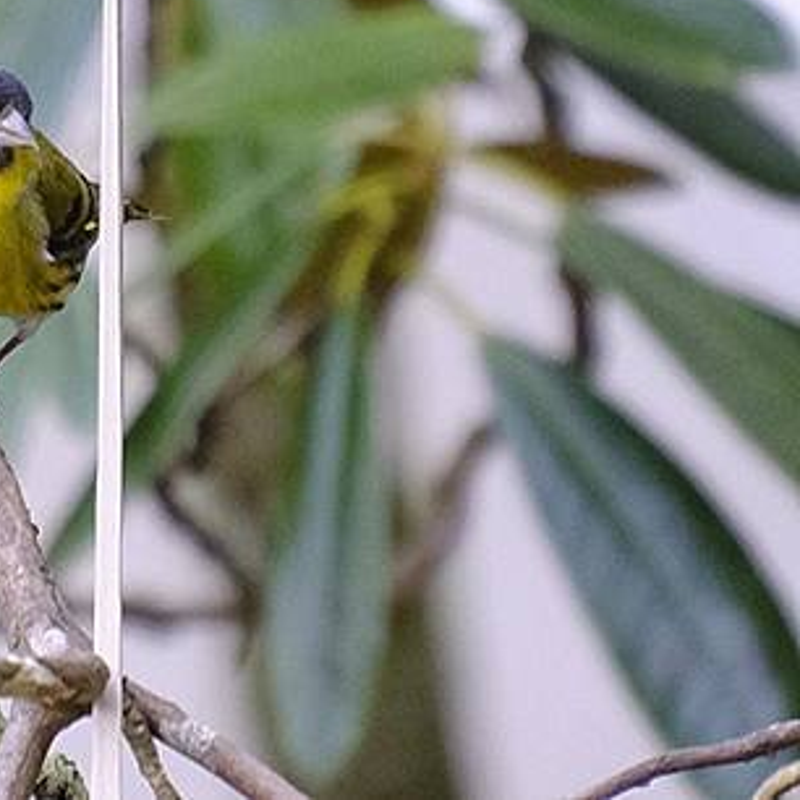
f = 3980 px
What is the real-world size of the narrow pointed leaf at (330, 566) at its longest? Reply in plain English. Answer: About 0.17 metres, I think.
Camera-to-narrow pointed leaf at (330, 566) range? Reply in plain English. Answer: I'd say 1.41 metres.
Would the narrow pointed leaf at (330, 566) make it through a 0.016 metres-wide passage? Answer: No.
